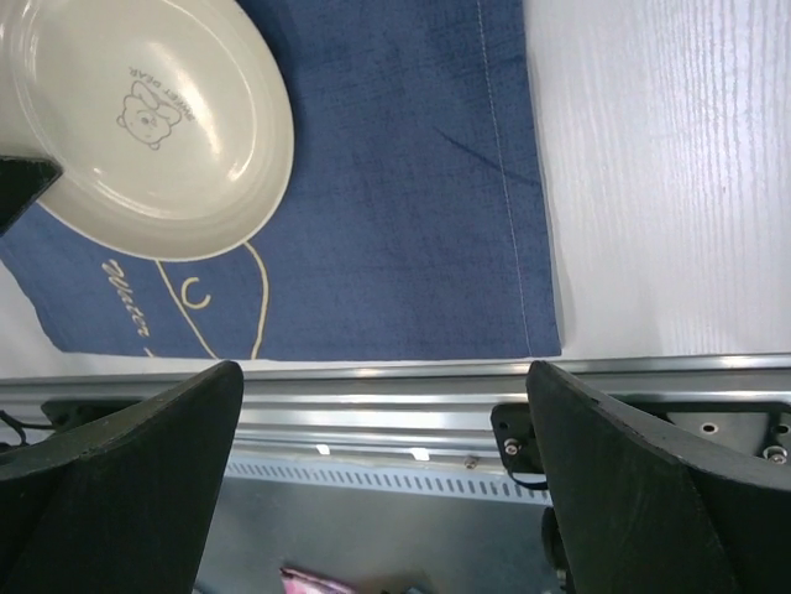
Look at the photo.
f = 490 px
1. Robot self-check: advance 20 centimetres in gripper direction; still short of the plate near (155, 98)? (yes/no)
yes
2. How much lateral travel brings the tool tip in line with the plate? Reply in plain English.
Approximately 16.2 centimetres left.
